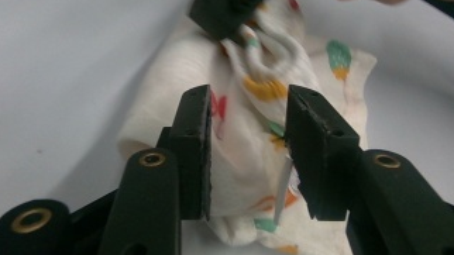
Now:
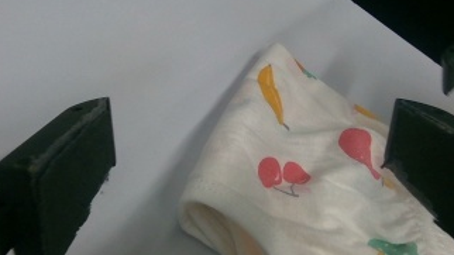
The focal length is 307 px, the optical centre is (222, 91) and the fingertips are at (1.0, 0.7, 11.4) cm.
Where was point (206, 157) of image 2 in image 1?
[141, 95]
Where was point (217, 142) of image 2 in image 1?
[151, 80]
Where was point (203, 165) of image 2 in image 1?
[138, 103]
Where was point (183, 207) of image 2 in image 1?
[118, 145]
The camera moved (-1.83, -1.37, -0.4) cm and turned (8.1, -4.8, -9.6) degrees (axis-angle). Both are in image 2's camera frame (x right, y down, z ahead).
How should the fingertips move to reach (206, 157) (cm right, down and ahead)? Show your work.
Same point in image 1: (141, 95)
Lens distortion: small
Corrected for the turn = (141, 95) rotated by (-8.1, 4.8, 9.6) degrees = (164, 127)
Disparity in x = 164 - 206 = -42 px
Pixels from centre = 164 - 222 = -58 px
Depth = (focal length * move right - pixels from centre * move ahead) / disparity = (307 * (-1.83) - (-58) * (-0.4)) / (-42) = (-561.81 - 23.2) / (-42) = -585.01 / (-42) = 13.9 cm
Right of the camera = (x - centre x) * depth / focal length = (206 - 222) * 13.9 / 307 = -0.7 cm
Down from the camera = (y - centre y) * depth / focal length = (157 - 91) * 13.9 / 307 = 3.0 cm
Offset = (right, down, depth) - fingertips = (-0.7, 3.0, 13.9) - (1.0, 0.7, 11.4) = (-1.7, 2.3, 2.5) cm
Between the fingers? no
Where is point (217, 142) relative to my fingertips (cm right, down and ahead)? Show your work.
Same point in image 1: (151, 80)
Lens distortion: small
Corrected for the turn = (151, 80) rotated by (-8.1, 4.8, 9.6) degrees = (177, 114)
Disparity in x = 177 - 217 = -40 px
Pixels from centre = 177 - 222 = -45 px
Depth = (focal length * move right - pixels from centre * move ahead) / disparity = (307 * (-1.83) - (-45) * (-0.4)) / (-40) = (-561.81 - 18) / (-40) = -579.81 / (-40) = 14.5 cm
Right of the camera = (x - centre x) * depth / focal length = (217 - 222) * 14.5 / 307 = -0.2 cm
Down from the camera = (y - centre y) * depth / focal length = (142 - 91) * 14.5 / 307 = 2.4 cm
Offset = (right, down, depth) - fingertips = (-0.2, 2.4, 14.5) - (1.0, 0.7, 11.4) = (-1.2, 1.7, 3.1) cm
Between the fingers? no
